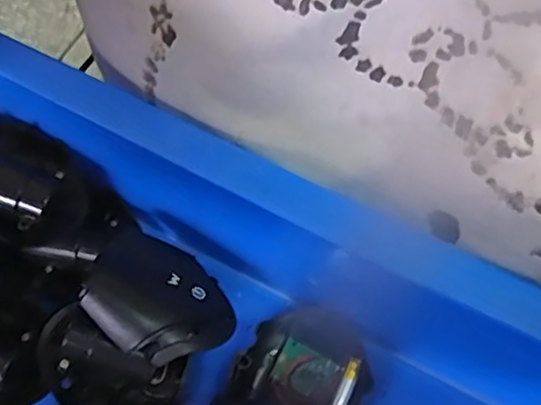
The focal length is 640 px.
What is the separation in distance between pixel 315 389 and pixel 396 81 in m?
0.13

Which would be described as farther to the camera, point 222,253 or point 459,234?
point 222,253

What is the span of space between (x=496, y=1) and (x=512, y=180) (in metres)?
0.05

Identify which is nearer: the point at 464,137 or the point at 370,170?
the point at 464,137

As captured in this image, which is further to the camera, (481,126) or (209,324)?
(209,324)

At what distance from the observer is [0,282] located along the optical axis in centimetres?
27.9

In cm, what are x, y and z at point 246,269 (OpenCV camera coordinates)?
(-1.1, 3.0, 28.4)

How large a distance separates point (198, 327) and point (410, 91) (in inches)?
4.59

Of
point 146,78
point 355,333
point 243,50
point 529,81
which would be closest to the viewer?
point 529,81

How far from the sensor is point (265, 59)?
0.21 metres

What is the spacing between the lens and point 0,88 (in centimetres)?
28.1

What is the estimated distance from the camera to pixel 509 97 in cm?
18.4

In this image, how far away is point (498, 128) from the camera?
18.9 cm

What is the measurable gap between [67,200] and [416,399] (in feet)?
0.55

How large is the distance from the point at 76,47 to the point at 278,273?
114.2cm

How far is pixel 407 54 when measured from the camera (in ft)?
0.67

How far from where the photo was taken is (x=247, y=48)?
0.696 ft

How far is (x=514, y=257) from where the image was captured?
20.6 cm

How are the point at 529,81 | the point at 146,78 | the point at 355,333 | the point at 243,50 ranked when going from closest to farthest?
the point at 529,81 → the point at 243,50 → the point at 146,78 → the point at 355,333

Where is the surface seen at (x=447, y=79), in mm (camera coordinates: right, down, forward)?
(55, -38, 199)

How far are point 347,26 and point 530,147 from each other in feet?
0.22

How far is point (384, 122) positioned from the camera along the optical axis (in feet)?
0.71

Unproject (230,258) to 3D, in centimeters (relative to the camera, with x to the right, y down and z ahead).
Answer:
(-1.8, 2.5, 28.5)
